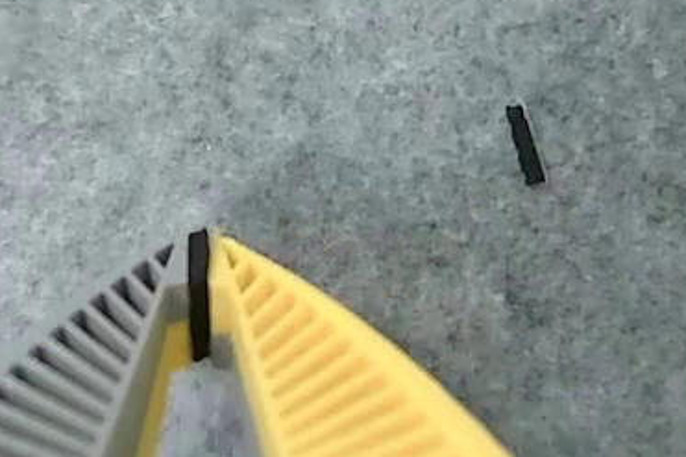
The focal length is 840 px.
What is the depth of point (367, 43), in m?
0.135
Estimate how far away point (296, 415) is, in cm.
8.9
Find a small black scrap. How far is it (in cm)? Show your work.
Pixel: (524, 145)
Edges: (513, 102), (537, 183)
Span in the image = √((537 − 513)² + (183 − 102)²) = 84 px
Real span ≈ 1.3 cm
Distance = focal length × real span / span in the image = 840 × 1.3 / 84 = 13.0 cm
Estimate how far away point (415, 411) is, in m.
0.088
